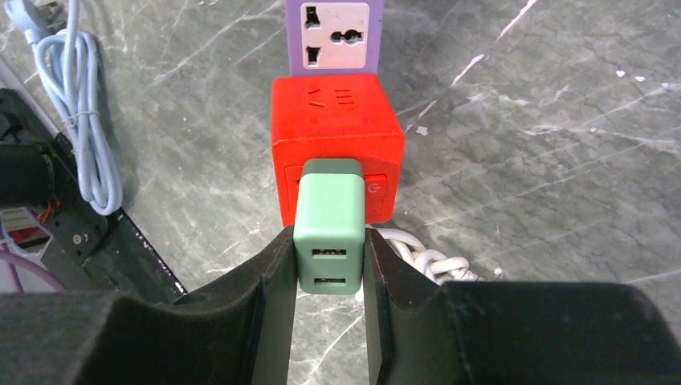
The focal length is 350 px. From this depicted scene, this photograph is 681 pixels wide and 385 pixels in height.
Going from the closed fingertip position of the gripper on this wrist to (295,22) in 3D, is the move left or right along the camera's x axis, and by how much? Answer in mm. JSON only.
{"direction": "left", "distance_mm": 19}

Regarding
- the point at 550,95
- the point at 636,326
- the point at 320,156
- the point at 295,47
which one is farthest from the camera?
the point at 550,95

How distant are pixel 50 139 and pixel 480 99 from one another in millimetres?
419

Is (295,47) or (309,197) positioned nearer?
(309,197)

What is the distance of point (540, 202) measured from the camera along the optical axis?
229mm

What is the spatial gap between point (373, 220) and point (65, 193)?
347mm

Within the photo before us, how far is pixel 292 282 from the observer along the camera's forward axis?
0.281 feet

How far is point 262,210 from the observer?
29.4 centimetres

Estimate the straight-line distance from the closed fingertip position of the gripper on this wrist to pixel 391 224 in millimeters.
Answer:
119

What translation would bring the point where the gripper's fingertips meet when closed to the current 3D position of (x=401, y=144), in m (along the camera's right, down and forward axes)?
(0.030, -0.039, 0.006)

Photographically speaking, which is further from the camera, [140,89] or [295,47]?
[140,89]

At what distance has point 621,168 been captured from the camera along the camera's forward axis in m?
0.21

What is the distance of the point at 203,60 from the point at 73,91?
0.418 feet

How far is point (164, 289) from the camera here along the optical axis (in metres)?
0.34

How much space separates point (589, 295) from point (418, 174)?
0.22 metres

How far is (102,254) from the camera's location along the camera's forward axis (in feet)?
1.16

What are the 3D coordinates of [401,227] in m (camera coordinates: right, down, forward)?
(0.041, 0.027, 0.259)

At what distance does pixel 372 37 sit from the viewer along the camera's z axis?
6.91 inches

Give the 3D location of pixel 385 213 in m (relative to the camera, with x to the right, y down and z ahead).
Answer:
(0.019, 0.012, 0.176)

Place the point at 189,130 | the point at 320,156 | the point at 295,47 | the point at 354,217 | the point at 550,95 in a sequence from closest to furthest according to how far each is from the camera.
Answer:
the point at 354,217, the point at 320,156, the point at 295,47, the point at 550,95, the point at 189,130

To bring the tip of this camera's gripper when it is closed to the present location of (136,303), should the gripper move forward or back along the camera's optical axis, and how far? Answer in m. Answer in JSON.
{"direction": "back", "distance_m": 0.115}

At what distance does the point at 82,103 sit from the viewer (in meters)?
0.32

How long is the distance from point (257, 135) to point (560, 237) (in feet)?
0.78

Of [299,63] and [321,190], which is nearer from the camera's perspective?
[321,190]

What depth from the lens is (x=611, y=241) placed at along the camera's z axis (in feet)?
0.72

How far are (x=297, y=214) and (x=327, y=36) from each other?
0.314 ft

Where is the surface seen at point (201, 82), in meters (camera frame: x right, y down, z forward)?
(-0.126, -0.094, 0.301)
